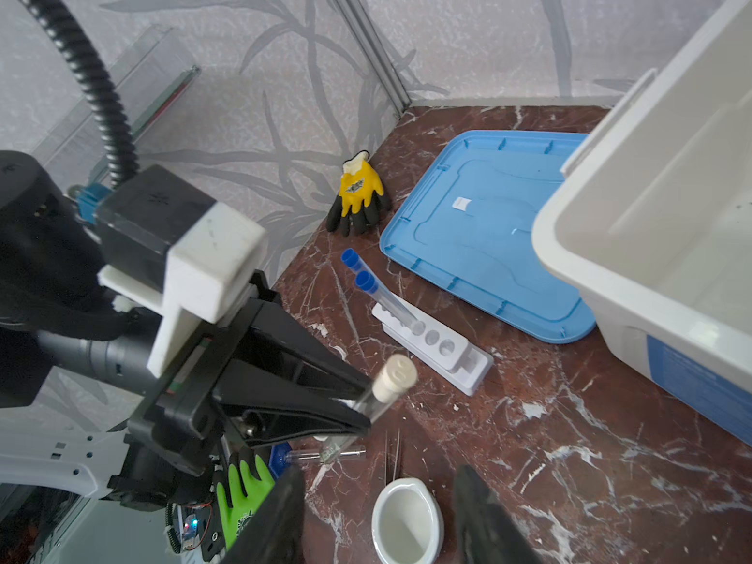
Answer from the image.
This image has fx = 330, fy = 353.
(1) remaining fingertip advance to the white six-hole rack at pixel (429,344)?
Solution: About 24.0 centimetres
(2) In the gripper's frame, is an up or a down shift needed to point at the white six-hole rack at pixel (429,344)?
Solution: Down
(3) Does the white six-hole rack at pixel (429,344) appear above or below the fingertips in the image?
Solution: Above
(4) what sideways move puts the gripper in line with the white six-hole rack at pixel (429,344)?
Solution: Right by 6.5 centimetres
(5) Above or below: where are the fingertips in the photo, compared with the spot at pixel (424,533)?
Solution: Above
